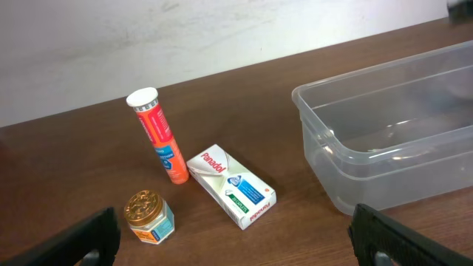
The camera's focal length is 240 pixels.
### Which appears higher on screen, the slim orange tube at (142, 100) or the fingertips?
The slim orange tube at (142, 100) is higher in the shot.

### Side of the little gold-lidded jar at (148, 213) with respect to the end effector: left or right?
Going by the photo, left.

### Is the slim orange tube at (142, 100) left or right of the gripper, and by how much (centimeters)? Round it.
10 centimeters to the left or so.

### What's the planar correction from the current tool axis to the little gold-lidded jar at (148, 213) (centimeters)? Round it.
You'd move 9 centimeters to the left and 11 centimeters down.

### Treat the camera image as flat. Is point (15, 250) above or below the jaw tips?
Point (15, 250) appears below the jaw tips in the camera image.

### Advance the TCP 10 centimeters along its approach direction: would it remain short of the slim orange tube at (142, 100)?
Yes

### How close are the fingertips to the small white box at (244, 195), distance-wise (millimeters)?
Estimated at 175 millimeters.

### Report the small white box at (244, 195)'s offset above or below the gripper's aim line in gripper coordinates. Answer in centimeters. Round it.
The up/down offset of the small white box at (244, 195) from the tool axis, in the gripper frame, is 11 centimeters down.

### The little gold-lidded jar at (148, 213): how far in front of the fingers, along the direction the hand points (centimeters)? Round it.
The little gold-lidded jar at (148, 213): 11 centimeters.

